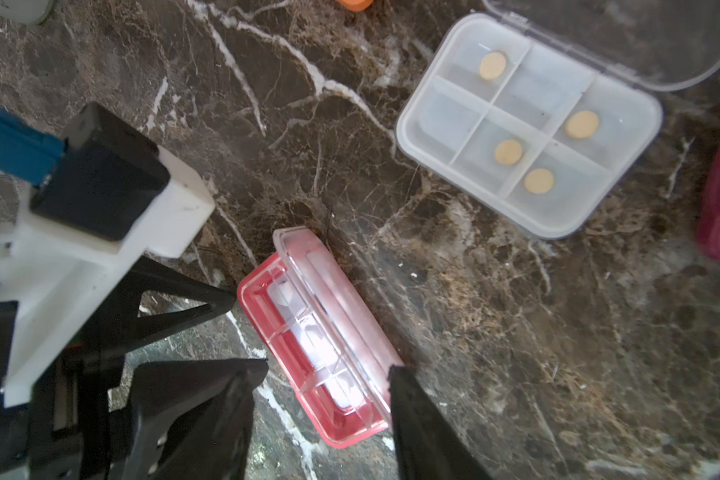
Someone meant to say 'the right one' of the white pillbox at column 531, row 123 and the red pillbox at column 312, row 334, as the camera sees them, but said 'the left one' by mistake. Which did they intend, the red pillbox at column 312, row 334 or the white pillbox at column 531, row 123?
the white pillbox
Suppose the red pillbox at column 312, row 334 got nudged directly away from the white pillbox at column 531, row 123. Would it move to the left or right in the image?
left
